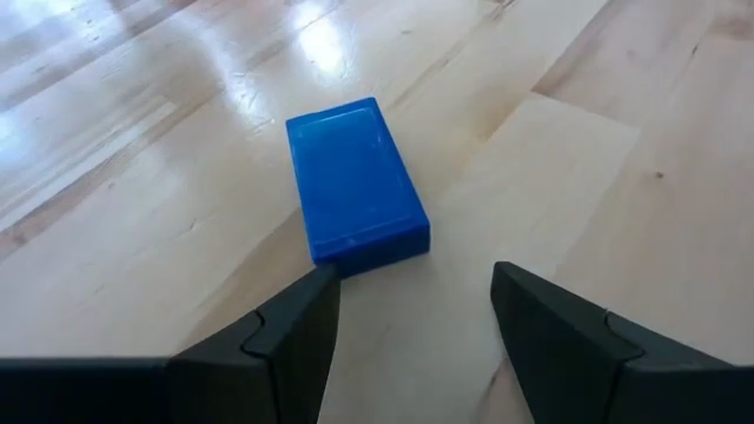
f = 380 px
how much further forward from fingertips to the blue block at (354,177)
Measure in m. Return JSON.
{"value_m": 0.02}
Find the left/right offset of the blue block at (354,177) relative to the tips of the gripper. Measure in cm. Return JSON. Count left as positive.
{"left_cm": 2}
